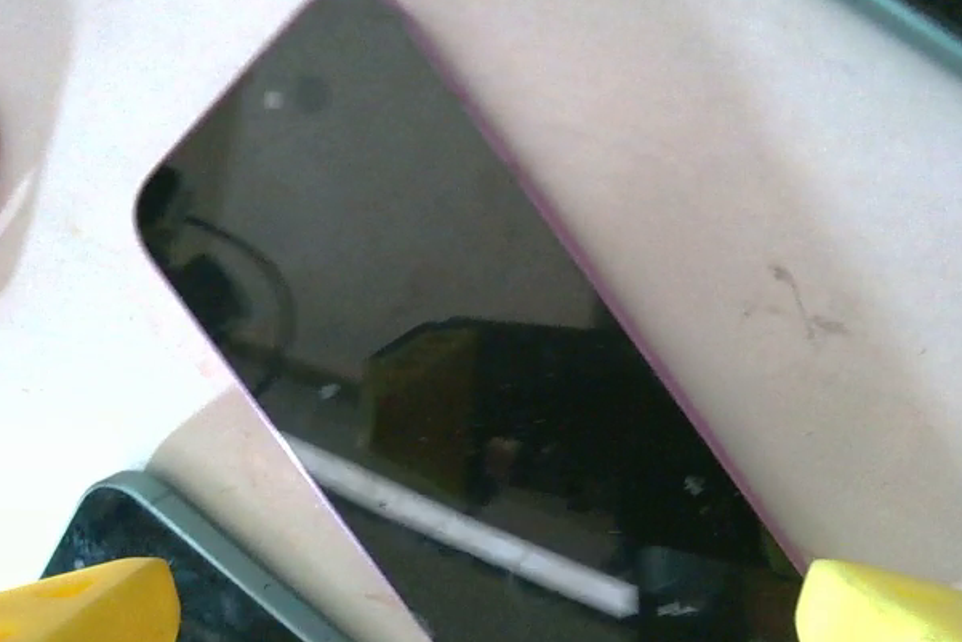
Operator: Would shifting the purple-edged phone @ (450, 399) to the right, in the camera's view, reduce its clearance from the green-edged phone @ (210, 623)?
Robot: no
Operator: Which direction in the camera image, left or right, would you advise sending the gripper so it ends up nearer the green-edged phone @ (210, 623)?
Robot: left
